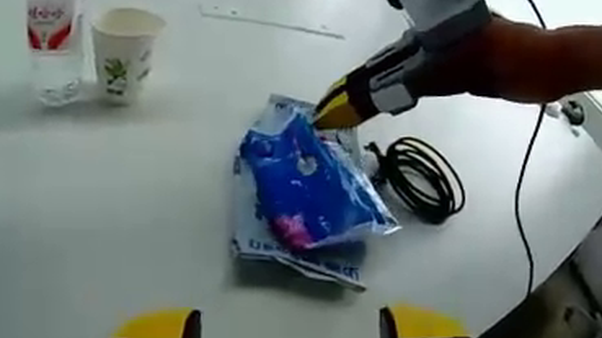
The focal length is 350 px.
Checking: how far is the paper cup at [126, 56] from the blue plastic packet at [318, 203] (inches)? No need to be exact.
8 in

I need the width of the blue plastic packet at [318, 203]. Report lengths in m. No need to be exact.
0.08 m

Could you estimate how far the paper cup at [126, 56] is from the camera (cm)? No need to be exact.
27 cm

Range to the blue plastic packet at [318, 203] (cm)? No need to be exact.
26 cm

